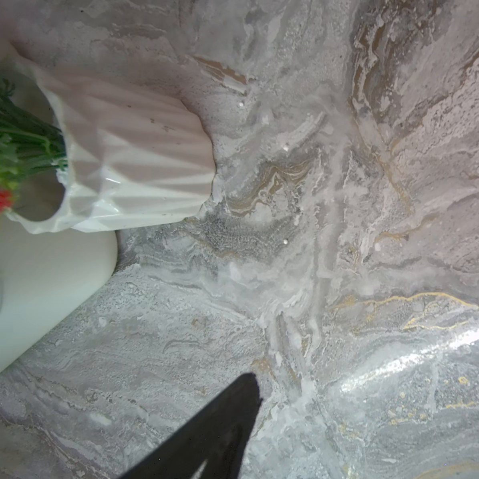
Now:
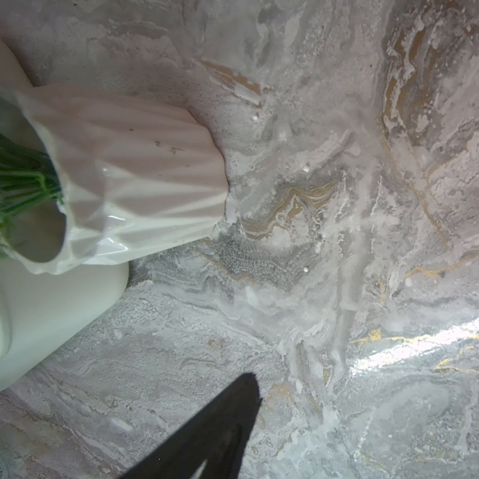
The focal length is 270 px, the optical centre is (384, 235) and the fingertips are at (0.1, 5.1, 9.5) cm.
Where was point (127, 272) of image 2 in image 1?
[116, 256]
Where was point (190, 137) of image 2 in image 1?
[182, 120]
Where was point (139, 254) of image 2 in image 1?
[131, 223]
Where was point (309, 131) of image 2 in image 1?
[289, 115]
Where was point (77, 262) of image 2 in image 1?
[73, 220]
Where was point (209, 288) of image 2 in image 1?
[195, 267]
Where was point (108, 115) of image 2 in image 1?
[109, 93]
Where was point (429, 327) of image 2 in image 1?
[397, 288]
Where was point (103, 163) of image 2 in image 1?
[104, 131]
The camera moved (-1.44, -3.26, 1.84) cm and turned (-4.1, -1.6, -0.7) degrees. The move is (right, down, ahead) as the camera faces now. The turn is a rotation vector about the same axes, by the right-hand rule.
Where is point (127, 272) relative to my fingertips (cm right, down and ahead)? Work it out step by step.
Match in image 1: (116, 256)
Lens distortion: small
With the camera's turn undone = (116, 256) rotated by (4.1, 1.6, 0.7) degrees = (131, 233)
Disparity in y = 233 - 272 = -39 px
Pixels from centre = 233 - 235 = -2 px
Depth = (focal length * move down - pixels from centre * move ahead) / disparity = (270 * (-3.26) - (-2) * 1.84) / (-39) = (-880.2 - (-3.68)) / (-39) = -876.52 / (-39) = 22.5 cm
Right of the camera ≈ -21.5 cm
Down from the camera ≈ 2.9 cm
From the fingertips = (right, down, depth) - fingertips = (-21.5, 2.9, 22.5) - (0.1, 5.1, 9.5) = (-21.6, -2.2, 13.0) cm
Is that point where the fingertips would close? no
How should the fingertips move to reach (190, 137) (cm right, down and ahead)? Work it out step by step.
Match in image 1: (182, 120)
Lens distortion: small
With the camera's turn undone = (182, 120) rotated by (4.1, 1.6, 0.7) degrees = (189, 97)
Disparity in y = 97 - 137 = -40 px
Pixels from centre = 97 - 235 = -138 px
Depth = (focal length * move down - pixels from centre * move ahead) / disparity = (270 * (-3.26) - (-138) * 1.84) / (-40) = (-880.2 - (-253.92)) / (-40) = -626.28 / (-40) = 15.7 cm
Right of the camera ≈ -11.3 cm
Down from the camera ≈ -5.3 cm
From the fingertips = (right, down, depth) - fingertips = (-11.3, -5.3, 15.7) - (0.1, 5.1, 9.5) = (-11.4, -10.4, 6.2) cm
Is that point where the fingertips would close? no
